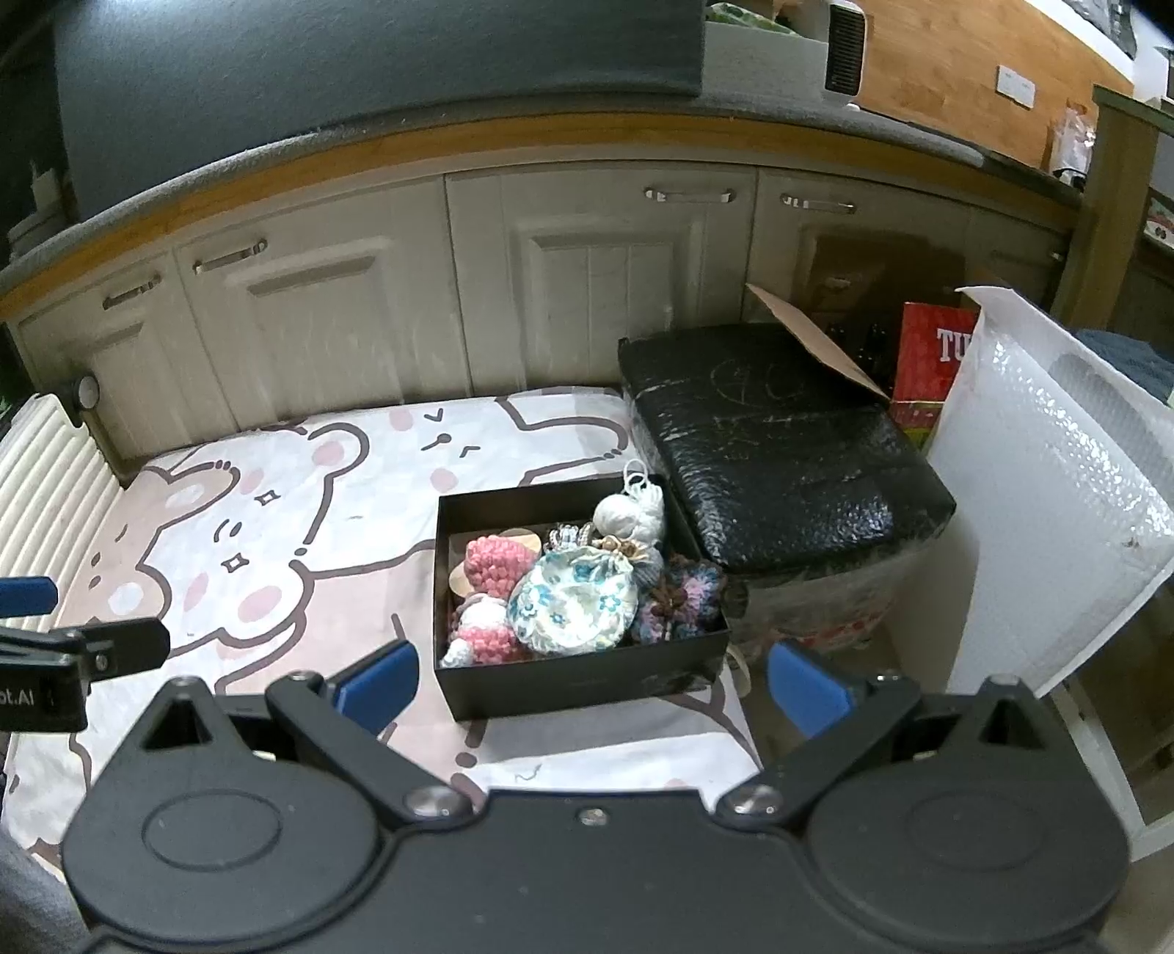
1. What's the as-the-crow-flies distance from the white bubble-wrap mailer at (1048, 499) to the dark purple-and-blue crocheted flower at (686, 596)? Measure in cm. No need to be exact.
32 cm
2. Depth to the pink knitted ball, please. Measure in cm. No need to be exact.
38 cm
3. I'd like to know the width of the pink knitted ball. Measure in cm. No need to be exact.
5 cm
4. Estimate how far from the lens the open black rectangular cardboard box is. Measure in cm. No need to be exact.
35 cm
